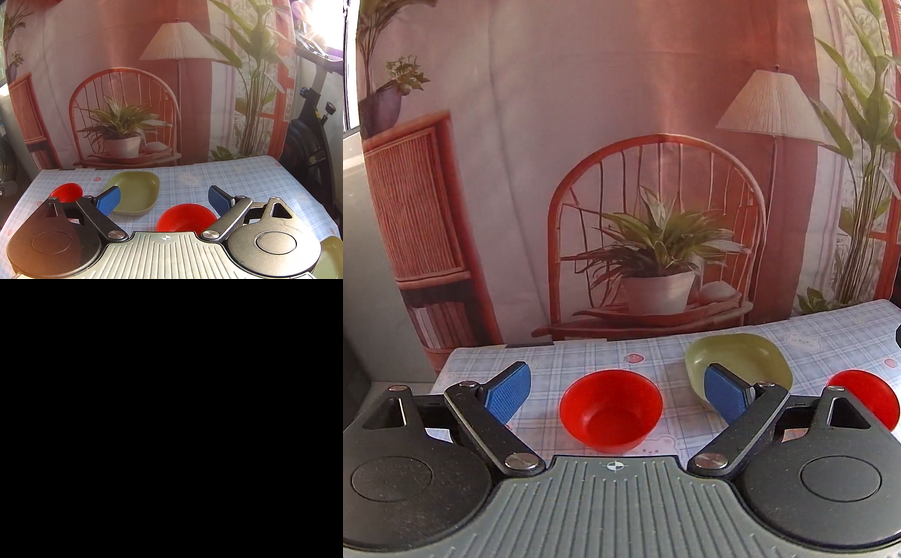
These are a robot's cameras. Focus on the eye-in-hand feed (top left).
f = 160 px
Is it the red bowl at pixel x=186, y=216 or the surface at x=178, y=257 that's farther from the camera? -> The red bowl at pixel x=186, y=216.
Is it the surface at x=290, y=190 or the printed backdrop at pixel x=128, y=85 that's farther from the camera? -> The printed backdrop at pixel x=128, y=85.
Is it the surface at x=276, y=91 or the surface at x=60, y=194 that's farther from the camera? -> The surface at x=276, y=91.
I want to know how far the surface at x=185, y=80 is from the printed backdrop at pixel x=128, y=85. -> ~7.3 inches.
